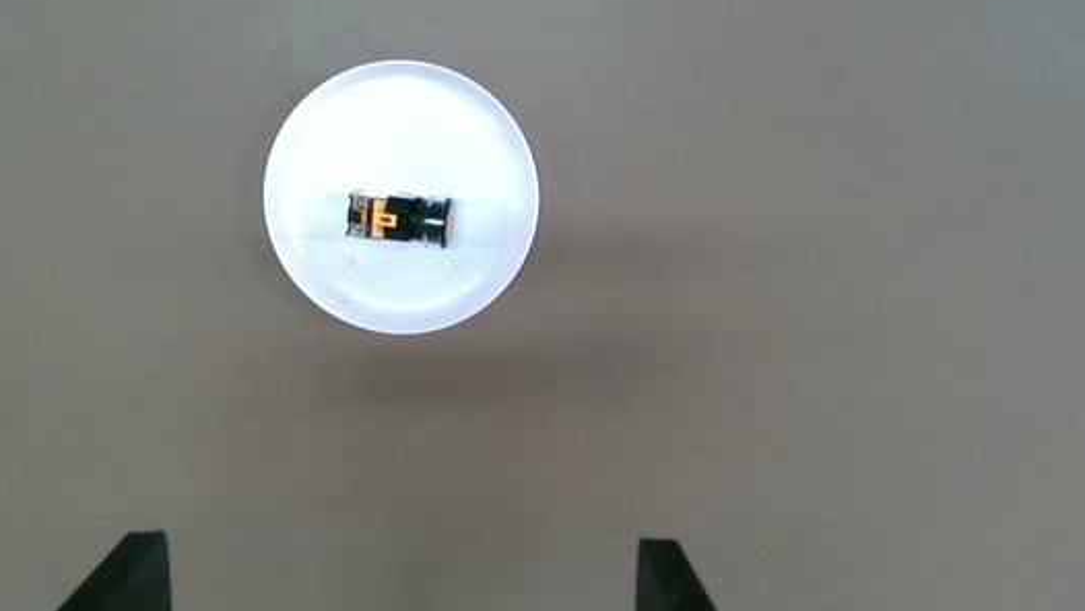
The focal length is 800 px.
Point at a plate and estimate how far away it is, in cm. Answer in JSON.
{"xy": [390, 129], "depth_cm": 54.5}
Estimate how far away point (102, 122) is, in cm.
54.0
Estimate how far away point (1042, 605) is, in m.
0.626
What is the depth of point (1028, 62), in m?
0.541
